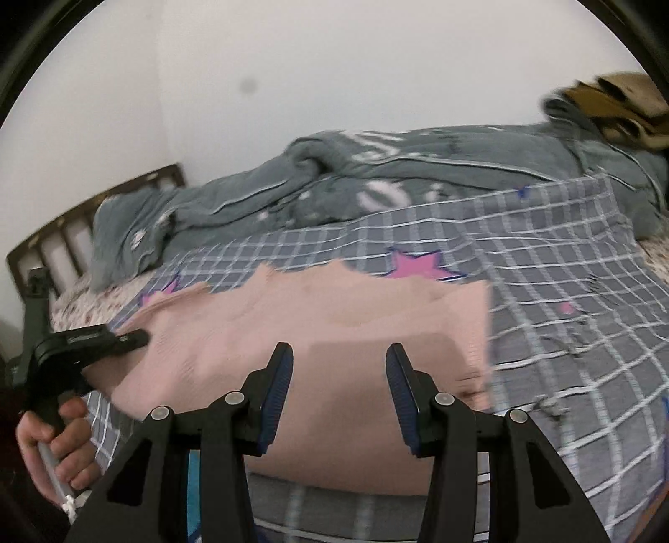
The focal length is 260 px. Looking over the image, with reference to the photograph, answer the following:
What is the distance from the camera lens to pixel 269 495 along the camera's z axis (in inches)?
4.78

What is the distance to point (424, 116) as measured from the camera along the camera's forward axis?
26.16 inches

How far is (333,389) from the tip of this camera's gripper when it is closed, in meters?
0.051

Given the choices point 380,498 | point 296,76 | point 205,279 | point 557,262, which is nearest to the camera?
point 380,498

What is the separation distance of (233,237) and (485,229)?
20.55 inches

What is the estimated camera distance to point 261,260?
463 mm

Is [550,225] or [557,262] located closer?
[557,262]

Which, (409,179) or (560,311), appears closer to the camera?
(560,311)

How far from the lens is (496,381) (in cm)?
15.0

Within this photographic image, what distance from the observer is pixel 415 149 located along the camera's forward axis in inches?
18.71

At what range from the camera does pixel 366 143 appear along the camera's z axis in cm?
56.8

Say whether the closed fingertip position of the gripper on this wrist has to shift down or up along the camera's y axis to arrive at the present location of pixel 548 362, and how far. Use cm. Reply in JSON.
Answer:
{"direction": "down", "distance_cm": 2.2}

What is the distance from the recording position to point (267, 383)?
0.085 meters

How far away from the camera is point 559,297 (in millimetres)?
203

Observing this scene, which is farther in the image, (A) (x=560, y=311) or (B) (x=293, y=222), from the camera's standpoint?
(B) (x=293, y=222)

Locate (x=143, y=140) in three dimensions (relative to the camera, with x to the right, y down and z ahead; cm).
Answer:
(-92.7, -68.2, 80.9)

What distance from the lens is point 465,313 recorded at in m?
0.195

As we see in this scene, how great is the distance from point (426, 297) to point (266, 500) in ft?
0.729

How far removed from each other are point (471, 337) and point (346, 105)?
2.801ft

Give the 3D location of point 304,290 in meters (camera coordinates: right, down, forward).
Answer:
(-0.043, 0.006, 0.317)

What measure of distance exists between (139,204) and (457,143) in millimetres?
992

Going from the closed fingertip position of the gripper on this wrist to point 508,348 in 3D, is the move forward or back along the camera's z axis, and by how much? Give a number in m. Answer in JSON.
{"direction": "forward", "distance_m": 0.041}

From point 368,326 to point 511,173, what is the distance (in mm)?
403

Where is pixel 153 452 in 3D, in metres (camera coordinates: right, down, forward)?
(-0.052, 0.047, 0.046)

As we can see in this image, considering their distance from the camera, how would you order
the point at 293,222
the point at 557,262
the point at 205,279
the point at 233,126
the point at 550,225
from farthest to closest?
the point at 233,126, the point at 293,222, the point at 205,279, the point at 550,225, the point at 557,262

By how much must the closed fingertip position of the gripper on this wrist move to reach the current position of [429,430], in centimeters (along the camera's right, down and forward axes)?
(2.7, 0.9, -6.2)

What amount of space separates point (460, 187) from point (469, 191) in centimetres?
1.9
